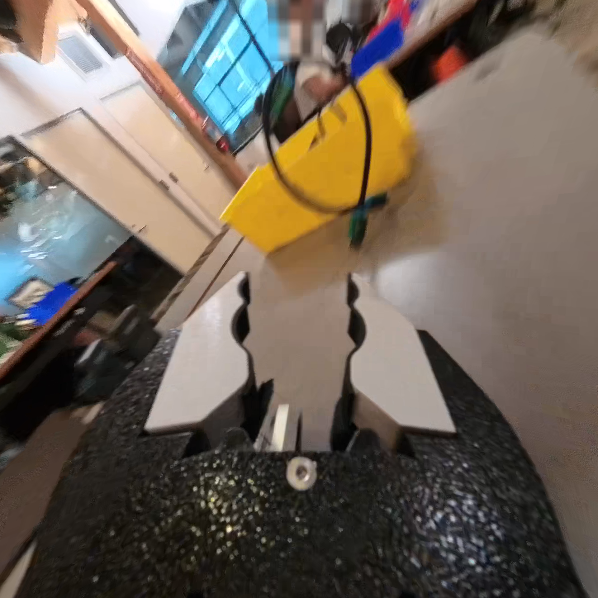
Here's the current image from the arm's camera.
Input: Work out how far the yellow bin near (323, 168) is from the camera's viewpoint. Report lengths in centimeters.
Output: About 33cm
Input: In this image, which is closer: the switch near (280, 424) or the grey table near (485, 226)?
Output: The switch
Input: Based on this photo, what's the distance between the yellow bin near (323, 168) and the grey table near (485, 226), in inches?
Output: About 8in
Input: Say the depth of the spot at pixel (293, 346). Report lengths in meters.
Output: About 0.26m
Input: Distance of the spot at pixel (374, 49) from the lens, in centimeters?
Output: About 132cm
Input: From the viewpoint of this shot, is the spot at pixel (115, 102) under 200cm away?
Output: No
